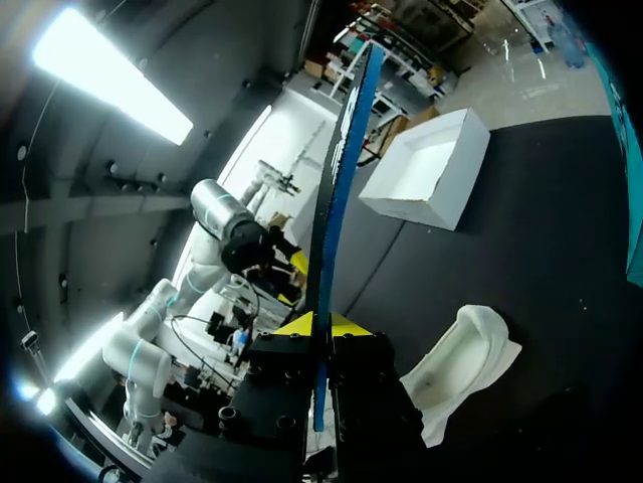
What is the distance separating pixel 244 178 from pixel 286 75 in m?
2.796

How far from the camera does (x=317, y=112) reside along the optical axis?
4569 mm

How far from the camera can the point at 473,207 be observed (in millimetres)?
358

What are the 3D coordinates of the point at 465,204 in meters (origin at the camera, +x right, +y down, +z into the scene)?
(0.307, -0.070, 0.382)

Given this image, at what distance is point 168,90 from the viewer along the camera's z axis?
1.836 metres

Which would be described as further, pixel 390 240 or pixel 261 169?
pixel 261 169

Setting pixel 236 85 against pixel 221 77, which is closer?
pixel 221 77

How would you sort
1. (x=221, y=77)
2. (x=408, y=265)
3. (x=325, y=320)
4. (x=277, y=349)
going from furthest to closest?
(x=221, y=77) → (x=408, y=265) → (x=325, y=320) → (x=277, y=349)

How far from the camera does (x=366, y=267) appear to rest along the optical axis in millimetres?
642

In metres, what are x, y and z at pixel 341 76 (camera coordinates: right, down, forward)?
(0.353, -3.191, 3.365)

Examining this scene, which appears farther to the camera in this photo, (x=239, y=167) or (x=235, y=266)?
(x=239, y=167)

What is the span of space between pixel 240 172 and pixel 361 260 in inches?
182.25

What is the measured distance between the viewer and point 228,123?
4.003 meters

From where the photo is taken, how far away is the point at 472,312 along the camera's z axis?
164mm

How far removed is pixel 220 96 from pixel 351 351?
15.805 ft

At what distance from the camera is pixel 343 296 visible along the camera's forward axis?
0.671 metres

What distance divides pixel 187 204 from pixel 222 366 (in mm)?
3825

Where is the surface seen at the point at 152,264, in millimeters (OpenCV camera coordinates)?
(-3860, 607, 3633)

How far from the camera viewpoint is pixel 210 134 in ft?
12.526

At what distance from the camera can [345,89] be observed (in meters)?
4.075

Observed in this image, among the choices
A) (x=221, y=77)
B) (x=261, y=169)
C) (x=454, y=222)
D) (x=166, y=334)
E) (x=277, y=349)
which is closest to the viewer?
(x=277, y=349)

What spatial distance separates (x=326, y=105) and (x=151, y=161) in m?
4.000

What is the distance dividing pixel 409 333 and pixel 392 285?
0.487ft
